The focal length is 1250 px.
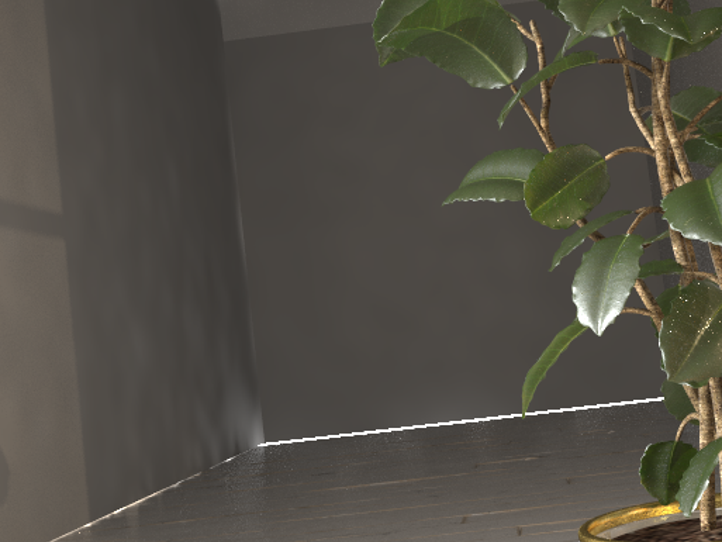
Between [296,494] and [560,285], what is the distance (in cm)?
340

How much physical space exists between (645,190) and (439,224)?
1.33 metres

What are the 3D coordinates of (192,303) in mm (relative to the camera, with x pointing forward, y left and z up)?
(6650, 886, -167)

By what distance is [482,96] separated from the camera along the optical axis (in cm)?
797

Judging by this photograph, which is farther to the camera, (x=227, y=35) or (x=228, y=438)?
(x=227, y=35)

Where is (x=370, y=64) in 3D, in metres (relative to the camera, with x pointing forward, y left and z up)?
(8.07, -0.06, 1.35)

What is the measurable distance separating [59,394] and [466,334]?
3716 millimetres

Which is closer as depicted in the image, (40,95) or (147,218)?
(40,95)

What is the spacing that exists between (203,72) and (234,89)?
0.66 metres

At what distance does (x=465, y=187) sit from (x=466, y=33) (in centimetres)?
26

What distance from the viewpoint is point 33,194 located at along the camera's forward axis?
4.60m

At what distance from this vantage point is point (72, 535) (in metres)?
4.51

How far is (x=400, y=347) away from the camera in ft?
26.1

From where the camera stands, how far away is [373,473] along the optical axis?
5337mm

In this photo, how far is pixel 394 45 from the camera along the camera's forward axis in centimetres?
150

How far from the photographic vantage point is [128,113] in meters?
5.90

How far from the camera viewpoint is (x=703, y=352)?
133 centimetres

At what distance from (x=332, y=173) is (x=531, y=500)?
4421 mm

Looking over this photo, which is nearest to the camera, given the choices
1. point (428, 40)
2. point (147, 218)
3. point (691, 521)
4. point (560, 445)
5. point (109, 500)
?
point (428, 40)

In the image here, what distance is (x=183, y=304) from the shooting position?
6.48 meters

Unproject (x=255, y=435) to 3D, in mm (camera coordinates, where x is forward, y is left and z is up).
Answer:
(7803, 646, -1013)

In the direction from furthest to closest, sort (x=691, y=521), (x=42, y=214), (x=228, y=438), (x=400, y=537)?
1. (x=228, y=438)
2. (x=42, y=214)
3. (x=400, y=537)
4. (x=691, y=521)
